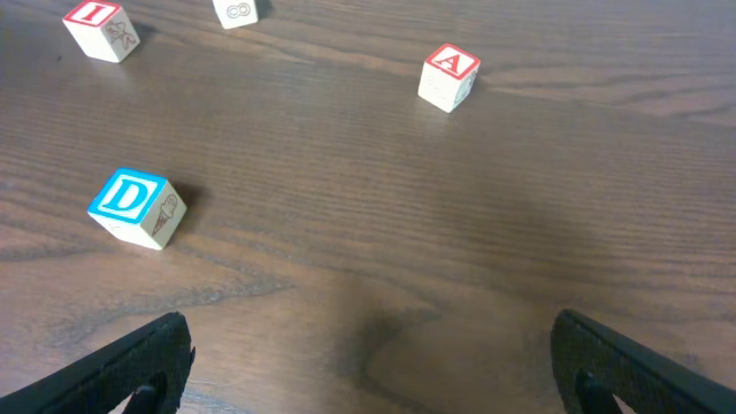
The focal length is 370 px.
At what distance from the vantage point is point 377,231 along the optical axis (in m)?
0.223

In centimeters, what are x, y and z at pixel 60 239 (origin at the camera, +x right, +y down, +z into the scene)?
(-17.3, 2.0, 21.0)

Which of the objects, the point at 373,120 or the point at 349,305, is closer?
the point at 349,305

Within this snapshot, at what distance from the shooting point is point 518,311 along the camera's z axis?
0.663 ft

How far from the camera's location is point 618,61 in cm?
31.7

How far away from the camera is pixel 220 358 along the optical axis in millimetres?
183

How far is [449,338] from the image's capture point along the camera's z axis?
0.633ft

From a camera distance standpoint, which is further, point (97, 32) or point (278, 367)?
point (97, 32)

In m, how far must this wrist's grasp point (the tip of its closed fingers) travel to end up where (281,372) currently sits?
0.106

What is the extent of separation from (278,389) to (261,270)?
0.061 m

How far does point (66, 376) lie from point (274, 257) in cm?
14.5

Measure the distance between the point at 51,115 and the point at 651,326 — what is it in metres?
0.399

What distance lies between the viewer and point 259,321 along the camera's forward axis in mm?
193

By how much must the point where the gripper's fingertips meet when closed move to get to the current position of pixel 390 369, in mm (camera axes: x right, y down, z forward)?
(13, 47, 89)

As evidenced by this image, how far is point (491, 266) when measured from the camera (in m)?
0.215

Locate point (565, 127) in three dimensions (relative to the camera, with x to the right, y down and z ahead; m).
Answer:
(0.148, -0.058, 0.274)

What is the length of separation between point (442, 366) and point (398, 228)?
3.12 inches

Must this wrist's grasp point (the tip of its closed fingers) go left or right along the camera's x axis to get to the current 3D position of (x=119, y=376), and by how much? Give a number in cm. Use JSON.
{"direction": "left", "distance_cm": 4.9}

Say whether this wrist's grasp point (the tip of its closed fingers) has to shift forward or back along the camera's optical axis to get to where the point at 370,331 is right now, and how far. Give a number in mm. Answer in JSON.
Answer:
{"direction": "forward", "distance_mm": 98}

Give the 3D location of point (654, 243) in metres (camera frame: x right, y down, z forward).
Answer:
(0.179, 0.023, 0.228)

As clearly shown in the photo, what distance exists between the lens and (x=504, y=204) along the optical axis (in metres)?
0.237

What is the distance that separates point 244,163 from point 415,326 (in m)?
0.147

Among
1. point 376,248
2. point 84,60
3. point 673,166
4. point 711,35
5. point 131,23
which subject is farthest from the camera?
point 711,35

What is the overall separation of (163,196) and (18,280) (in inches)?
3.54

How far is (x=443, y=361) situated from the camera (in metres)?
0.187

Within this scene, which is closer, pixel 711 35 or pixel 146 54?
pixel 146 54

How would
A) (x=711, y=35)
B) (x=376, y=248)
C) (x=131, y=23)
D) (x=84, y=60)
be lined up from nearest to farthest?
1. (x=376, y=248)
2. (x=84, y=60)
3. (x=131, y=23)
4. (x=711, y=35)
